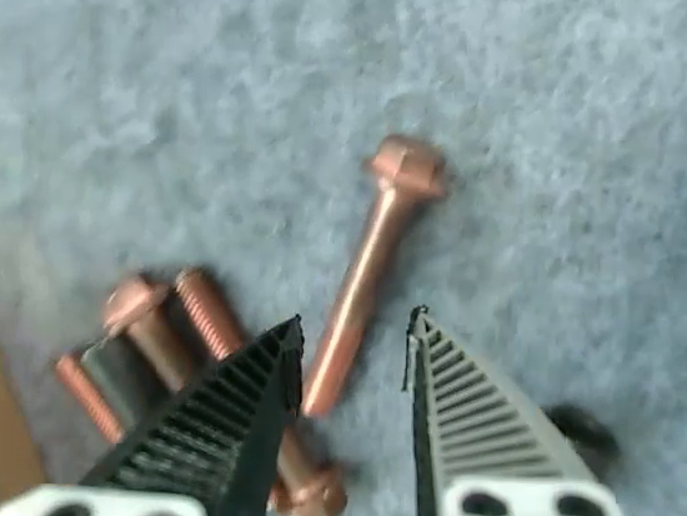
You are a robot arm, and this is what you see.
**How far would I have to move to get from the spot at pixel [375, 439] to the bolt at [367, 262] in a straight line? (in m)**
Looks like 0.053 meters.

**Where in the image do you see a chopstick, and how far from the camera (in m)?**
This photo doesn't show any chopstick.

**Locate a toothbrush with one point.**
The camera can't see the toothbrush from here.

